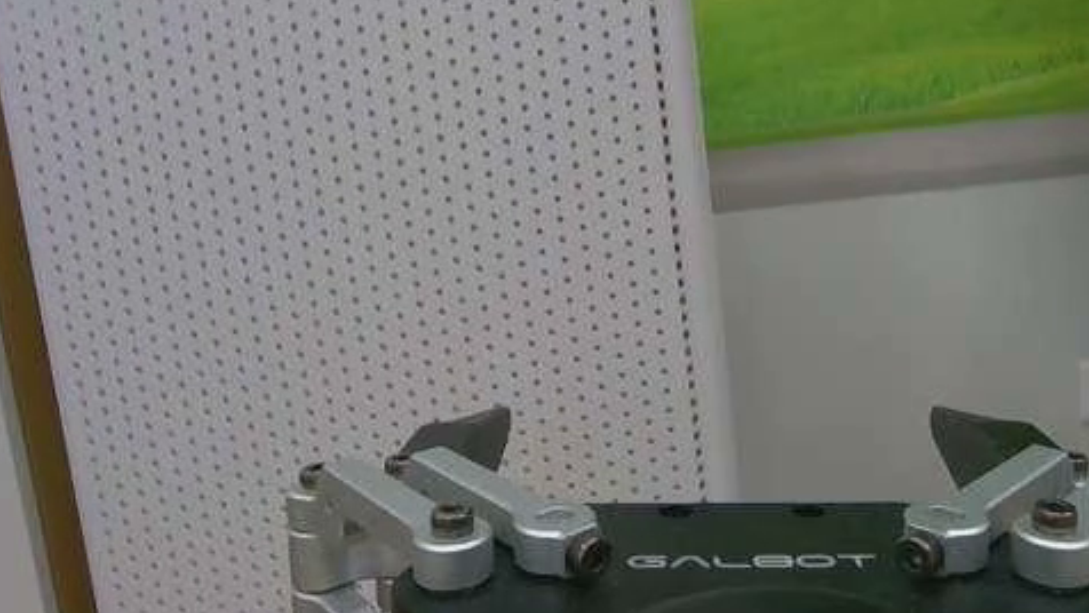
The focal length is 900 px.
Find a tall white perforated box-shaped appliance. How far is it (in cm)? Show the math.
Location: (355, 131)
Edge pixels: (47, 335), (711, 254)
Size in the image = √((711 - 47)² + (335 - 254)²) = 669 px
Physical size ≈ 53.7 cm
Depth = focal length × physical size / size in the image = 900 × 53.7 / 669 = 72.2 cm
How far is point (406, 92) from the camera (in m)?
0.683
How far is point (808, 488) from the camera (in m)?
1.266
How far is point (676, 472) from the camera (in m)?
0.717
